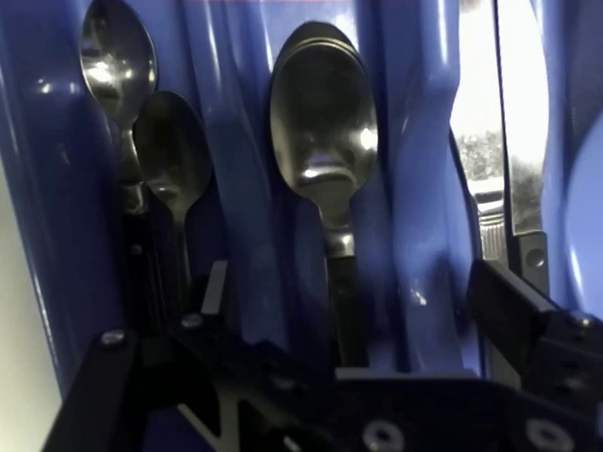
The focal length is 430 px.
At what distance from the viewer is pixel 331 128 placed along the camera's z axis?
0.159 metres

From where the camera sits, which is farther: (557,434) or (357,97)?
(357,97)

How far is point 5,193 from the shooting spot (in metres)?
0.175

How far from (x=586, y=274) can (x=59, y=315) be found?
201 millimetres

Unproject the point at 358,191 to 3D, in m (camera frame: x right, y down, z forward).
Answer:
(0.022, -0.014, 0.172)

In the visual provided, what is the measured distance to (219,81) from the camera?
0.128 metres

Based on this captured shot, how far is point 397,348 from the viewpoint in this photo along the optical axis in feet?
0.610

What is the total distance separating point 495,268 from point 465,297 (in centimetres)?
2.2

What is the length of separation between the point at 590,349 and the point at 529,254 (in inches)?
3.10

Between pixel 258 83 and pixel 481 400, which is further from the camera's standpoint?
pixel 258 83

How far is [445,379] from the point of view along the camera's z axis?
0.303 feet

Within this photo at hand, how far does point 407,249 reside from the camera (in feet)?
0.584

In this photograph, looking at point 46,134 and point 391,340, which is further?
point 391,340

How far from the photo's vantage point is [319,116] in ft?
0.517

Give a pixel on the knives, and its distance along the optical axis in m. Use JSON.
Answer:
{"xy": [524, 125], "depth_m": 0.173}

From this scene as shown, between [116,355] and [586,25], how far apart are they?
0.599 ft

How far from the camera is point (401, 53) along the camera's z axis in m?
0.146

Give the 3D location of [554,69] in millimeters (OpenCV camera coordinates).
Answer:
(94, -59, 170)
